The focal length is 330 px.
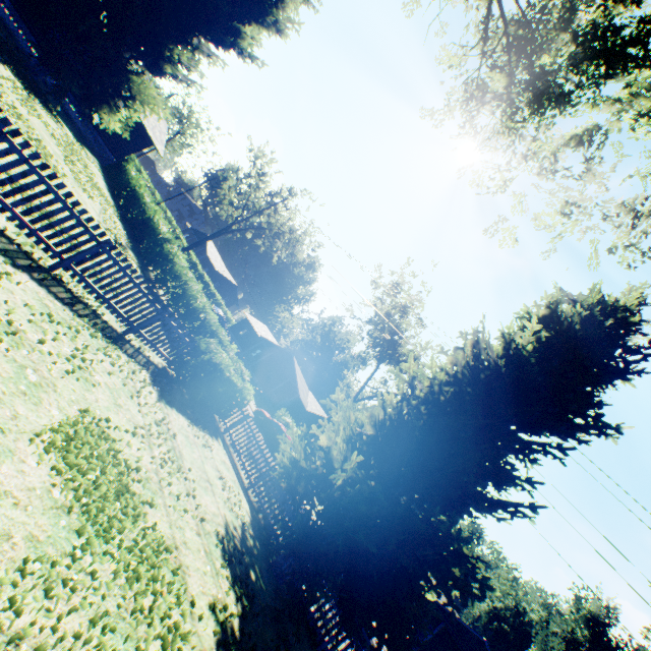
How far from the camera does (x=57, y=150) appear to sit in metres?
14.4

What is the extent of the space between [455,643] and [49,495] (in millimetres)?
39755

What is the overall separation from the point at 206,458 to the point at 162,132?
3099 cm

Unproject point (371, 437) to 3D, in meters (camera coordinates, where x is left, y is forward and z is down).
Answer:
(-1.59, 11.19, 3.86)

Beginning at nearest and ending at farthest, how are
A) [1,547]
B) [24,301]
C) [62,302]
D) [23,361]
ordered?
[1,547]
[23,361]
[24,301]
[62,302]

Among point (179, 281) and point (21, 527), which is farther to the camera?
point (179, 281)

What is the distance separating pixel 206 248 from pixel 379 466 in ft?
205

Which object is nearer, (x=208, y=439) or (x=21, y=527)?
(x=21, y=527)

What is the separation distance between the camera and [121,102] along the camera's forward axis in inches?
829

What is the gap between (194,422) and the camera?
34.8 ft

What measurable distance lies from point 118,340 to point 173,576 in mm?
5774

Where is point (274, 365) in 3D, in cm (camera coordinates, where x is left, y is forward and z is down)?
(771, 4884, 603)

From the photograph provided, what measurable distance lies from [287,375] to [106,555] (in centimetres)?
3799

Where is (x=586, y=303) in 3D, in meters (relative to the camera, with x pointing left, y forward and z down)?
(-9.46, 11.80, -0.79)

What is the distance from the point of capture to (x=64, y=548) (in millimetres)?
3568

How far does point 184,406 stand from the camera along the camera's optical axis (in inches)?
416

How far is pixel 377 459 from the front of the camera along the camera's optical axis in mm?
10305

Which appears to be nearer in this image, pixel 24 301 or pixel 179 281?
pixel 24 301

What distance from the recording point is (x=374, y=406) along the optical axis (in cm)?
1094

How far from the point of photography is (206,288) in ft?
196

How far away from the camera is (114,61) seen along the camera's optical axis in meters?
19.6

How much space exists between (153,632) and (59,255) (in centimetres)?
708

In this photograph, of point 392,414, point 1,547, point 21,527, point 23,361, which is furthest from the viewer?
point 392,414
